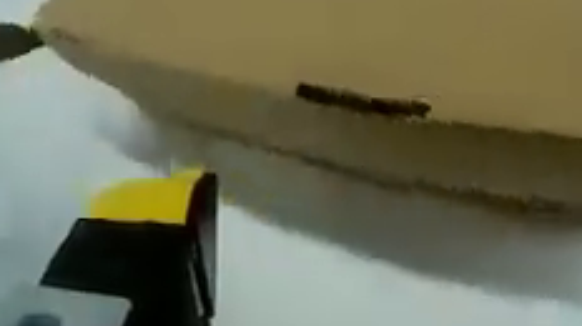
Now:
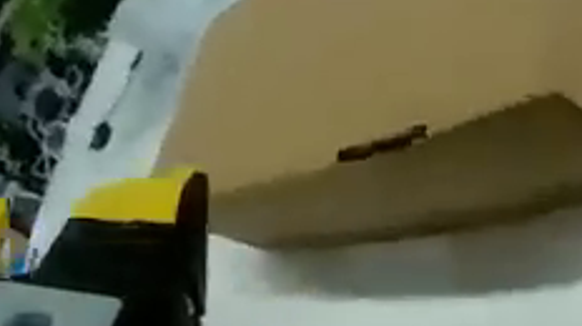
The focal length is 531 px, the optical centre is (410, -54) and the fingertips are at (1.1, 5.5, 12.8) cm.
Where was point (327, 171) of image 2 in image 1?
[279, 98]
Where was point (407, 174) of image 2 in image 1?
[361, 133]
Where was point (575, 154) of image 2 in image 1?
[552, 178]
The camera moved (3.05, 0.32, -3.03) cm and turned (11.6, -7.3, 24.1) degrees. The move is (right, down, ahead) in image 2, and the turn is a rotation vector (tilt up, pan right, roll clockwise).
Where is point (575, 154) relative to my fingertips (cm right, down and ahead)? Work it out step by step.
Match in image 1: (552, 178)
Lens distortion: large, but it mostly cancels out here
Corrected for the turn = (552, 178) rotated by (-11.6, 7.3, -24.1) degrees = (769, 224)
Disparity in x = 769 - 575 = 194 px
Pixels from centre = 769 - 410 = 359 px
Depth = (focal length · move right - pixels from centre · move ahead) / disparity = (531 · 3.05 - 359 · (-3.03)) / 194 = (1619.55 - (-1087.77)) / 194 = 2707.32 / 194 = 14.0 cm
Right of the camera ≈ 4.8 cm
Down from the camera ≈ 6.0 cm
Offset = (right, down, depth) - fingertips = (4.8, 6.0, 14.0) - (1.1, 5.5, 12.8) = (3.7, 0.5, 1.2) cm
Between the fingers? maybe
